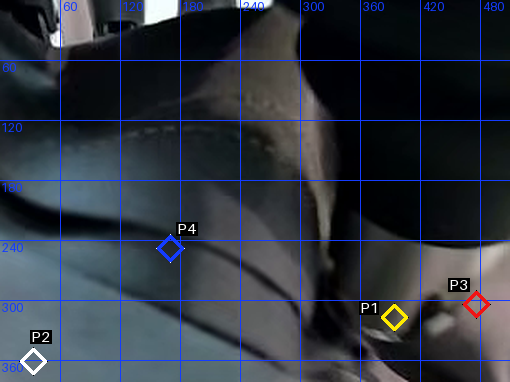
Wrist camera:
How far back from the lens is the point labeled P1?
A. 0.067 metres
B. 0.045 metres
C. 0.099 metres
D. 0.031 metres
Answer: C
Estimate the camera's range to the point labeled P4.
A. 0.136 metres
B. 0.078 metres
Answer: B
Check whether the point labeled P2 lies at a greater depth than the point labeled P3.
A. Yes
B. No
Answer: B
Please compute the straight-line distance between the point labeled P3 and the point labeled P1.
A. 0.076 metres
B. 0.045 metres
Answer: B
